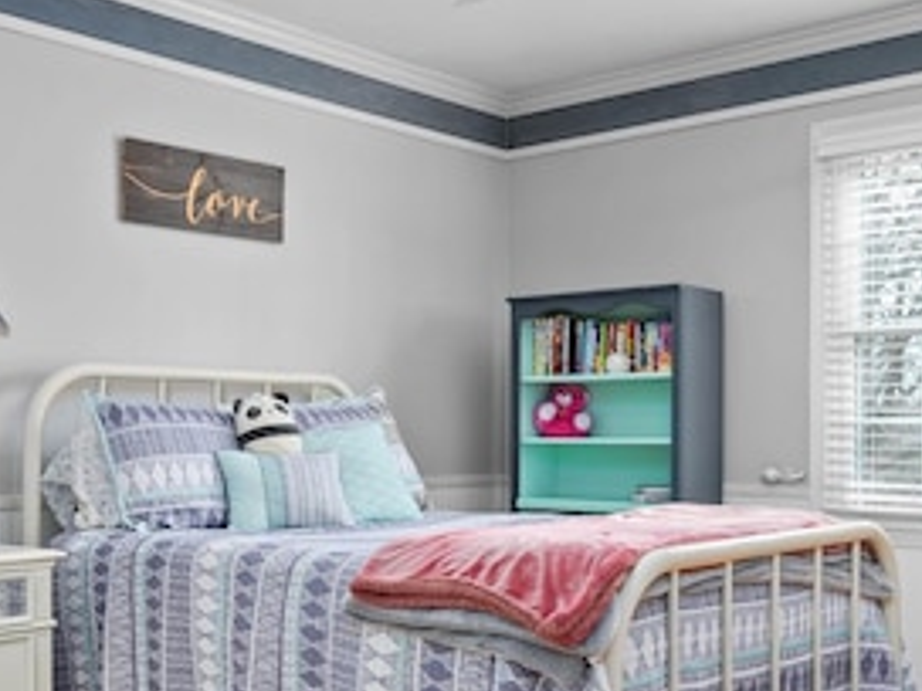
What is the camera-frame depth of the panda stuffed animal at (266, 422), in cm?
415.2
